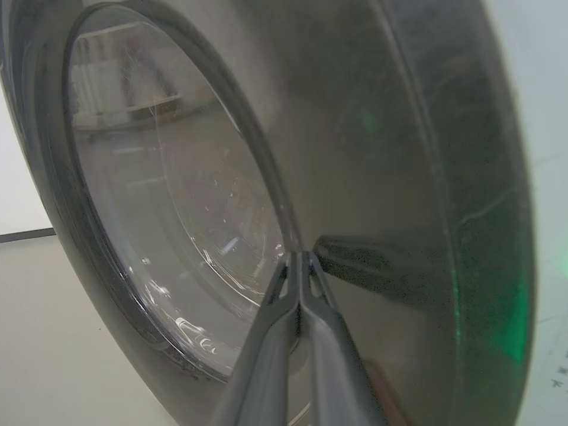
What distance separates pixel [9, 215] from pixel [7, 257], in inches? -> 7.2
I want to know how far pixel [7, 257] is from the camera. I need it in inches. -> 48.3
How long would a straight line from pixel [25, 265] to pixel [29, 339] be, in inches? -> 19.9
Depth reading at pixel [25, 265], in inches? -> 45.9
